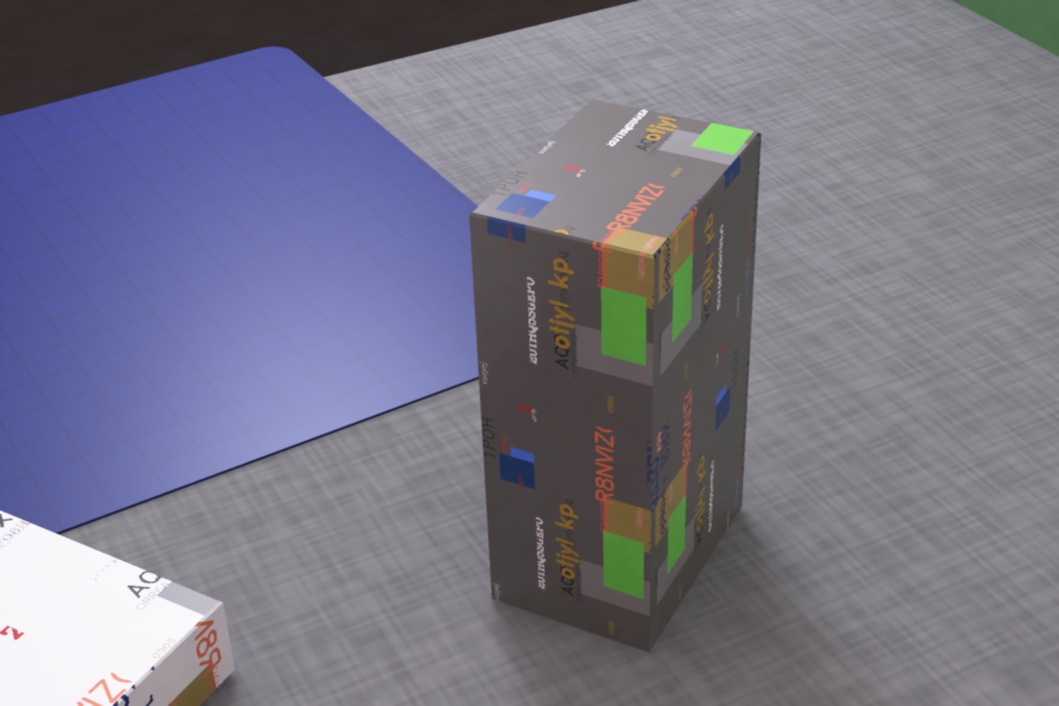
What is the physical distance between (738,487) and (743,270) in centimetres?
10.0

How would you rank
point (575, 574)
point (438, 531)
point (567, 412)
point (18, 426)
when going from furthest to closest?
point (18, 426)
point (438, 531)
point (575, 574)
point (567, 412)

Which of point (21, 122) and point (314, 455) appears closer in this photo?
point (314, 455)

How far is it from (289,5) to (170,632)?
2.142 metres

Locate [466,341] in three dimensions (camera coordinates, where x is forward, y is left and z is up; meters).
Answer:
(0.750, 0.028, 0.005)

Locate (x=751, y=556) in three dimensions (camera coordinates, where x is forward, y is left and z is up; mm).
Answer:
(629, -83, -76)

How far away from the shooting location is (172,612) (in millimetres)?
564

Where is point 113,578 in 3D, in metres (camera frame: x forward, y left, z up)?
(0.579, 0.142, -0.077)

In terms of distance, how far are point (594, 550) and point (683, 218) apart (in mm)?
126

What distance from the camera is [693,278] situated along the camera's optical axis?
53.4 centimetres

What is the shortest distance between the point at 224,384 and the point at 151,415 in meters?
0.035

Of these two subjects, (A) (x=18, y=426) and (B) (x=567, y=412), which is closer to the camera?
(B) (x=567, y=412)

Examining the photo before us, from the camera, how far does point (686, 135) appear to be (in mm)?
560

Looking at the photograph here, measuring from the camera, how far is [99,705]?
0.531 m

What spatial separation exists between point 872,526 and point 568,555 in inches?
5.14

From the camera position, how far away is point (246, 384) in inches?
28.66

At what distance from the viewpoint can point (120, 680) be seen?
53.9 cm

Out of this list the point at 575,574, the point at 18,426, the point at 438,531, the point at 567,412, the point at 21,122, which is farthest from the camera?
the point at 21,122

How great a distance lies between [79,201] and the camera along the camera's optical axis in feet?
2.840

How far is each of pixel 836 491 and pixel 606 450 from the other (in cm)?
14.8

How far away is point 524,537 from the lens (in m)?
0.588

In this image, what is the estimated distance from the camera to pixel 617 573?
576 mm

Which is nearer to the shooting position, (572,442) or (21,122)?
(572,442)
